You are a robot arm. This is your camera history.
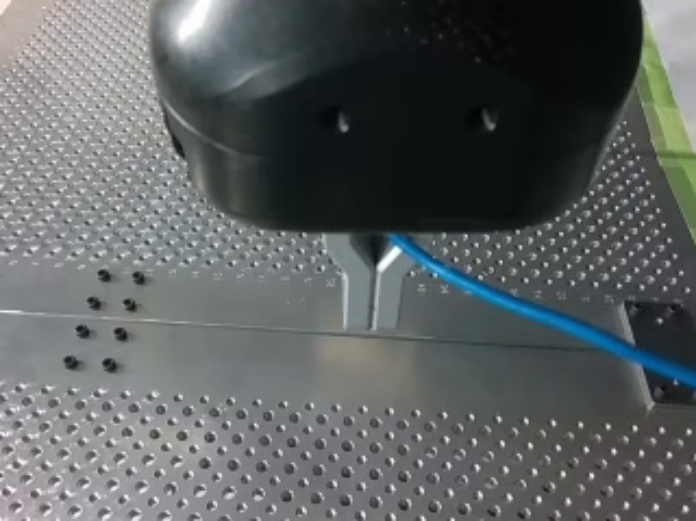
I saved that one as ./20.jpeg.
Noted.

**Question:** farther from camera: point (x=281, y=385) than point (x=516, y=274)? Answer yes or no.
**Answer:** No.

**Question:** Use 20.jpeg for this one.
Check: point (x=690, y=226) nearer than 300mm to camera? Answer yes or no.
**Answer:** No.

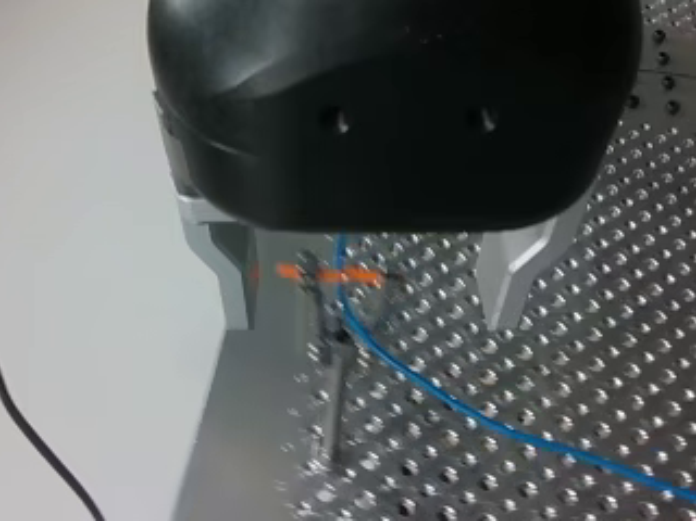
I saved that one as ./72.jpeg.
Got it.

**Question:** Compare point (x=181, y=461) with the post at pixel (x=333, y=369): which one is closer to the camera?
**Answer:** The post at pixel (x=333, y=369).

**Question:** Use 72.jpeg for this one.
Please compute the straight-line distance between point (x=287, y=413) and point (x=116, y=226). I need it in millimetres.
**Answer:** 180mm.

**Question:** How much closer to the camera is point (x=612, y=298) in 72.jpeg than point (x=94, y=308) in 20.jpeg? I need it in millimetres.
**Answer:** 131mm.

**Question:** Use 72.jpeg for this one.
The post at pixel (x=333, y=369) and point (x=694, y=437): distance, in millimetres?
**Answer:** 224mm.

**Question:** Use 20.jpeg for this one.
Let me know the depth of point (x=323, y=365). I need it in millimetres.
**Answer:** 518mm.

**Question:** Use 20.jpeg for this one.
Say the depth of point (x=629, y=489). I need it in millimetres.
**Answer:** 463mm.

